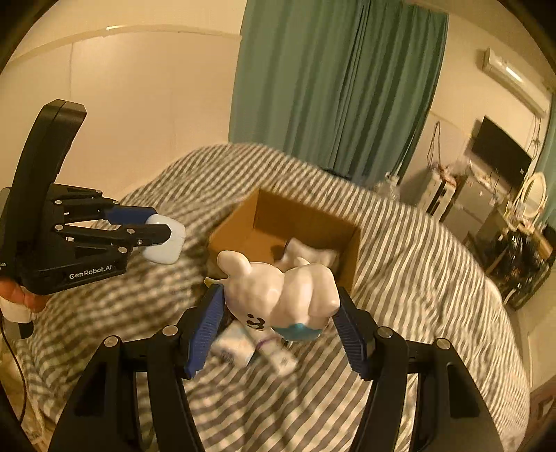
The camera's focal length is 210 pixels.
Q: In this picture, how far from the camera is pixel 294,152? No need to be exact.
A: 171 cm
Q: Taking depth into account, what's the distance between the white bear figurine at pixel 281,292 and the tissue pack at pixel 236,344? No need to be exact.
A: 19 cm
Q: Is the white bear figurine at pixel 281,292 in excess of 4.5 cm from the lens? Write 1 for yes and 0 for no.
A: 1
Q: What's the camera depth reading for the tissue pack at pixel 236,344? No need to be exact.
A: 25 cm
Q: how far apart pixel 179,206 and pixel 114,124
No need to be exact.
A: 39 cm
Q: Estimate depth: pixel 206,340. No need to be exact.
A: 8 cm
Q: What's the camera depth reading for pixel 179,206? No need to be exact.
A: 42 cm
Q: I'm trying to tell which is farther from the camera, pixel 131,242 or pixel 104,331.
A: pixel 104,331
